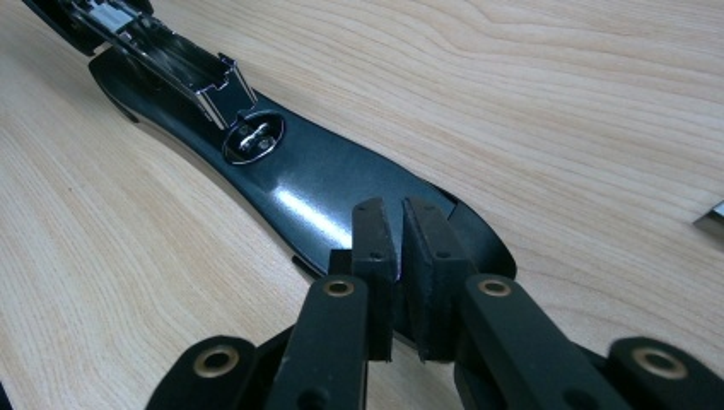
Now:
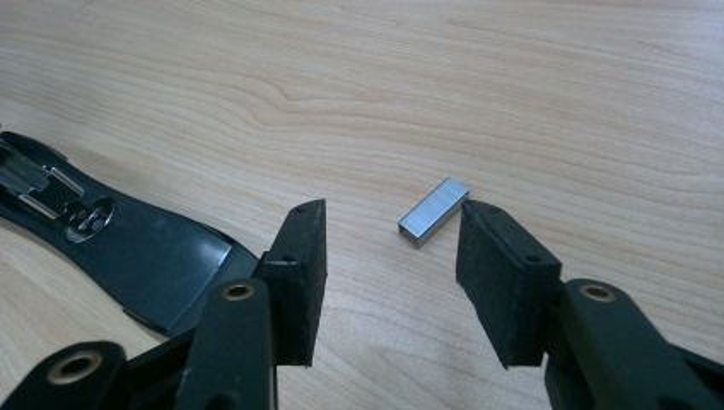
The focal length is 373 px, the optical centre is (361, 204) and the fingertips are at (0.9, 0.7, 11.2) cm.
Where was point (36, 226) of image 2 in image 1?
[189, 134]
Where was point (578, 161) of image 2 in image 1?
out of view
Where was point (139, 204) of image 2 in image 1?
[315, 127]
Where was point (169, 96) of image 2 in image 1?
[331, 4]
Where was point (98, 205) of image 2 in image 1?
[262, 122]
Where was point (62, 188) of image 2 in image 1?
[238, 92]
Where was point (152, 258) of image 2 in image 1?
[335, 199]
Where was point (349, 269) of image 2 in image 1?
[609, 260]
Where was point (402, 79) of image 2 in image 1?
[666, 8]
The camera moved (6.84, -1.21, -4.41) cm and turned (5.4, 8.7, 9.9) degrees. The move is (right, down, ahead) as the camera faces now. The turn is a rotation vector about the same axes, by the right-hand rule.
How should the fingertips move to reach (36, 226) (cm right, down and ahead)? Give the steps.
Same point in image 1: (189, 134)
Lens distortion: small
Without the rotation = (189, 134) rotated by (-5.4, -8.7, -9.9) degrees = (109, 203)
Parallax in x = 109 - 36 = 73 px
Pixels from centre = 109 - 361 = -252 px
Depth = (focal length × move right - pixels from centre × move ahead) / parallax = (373 × 6.84 - (-252) × (-4.41)) / 73 = (2551.32 - 1111.32) / 73 = 1440 / 73 = 19.7 cm
Right of the camera ≈ -17.4 cm
Down from the camera ≈ 1.2 cm
Offset = (right, down, depth) - fingertips = (-17.4, 1.2, 19.7) - (0.9, 0.7, 11.2) = (-18.3, 0.5, 8.5) cm
Between the fingers? no
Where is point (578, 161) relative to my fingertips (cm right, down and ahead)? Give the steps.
Same point in image 1: out of view, so can't triangulate
Estimated depth ≈ 18.1 cm
Right of the camera = (x - centre x) × depth / focal length = (578 - 361) × 18.1 / 373 = 10.5 cm
Down from the camera = (y - centre y) × depth / focal length = (161 - 204) × 18.1 / 373 = -2.1 cm
Offset = (right, down, depth) - fingertips = (10.5, -2.1, 18.1) - (0.9, 0.7, 11.2) = (9.6, -2.8, 6.9) cm
Between the fingers? no
